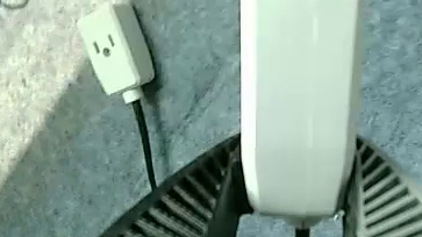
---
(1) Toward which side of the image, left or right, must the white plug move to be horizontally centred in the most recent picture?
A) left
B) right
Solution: B)
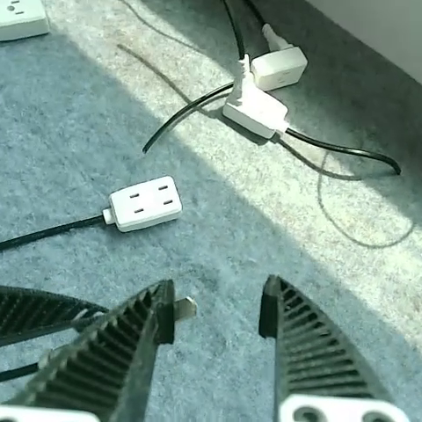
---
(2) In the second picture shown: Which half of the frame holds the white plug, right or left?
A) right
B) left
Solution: B)
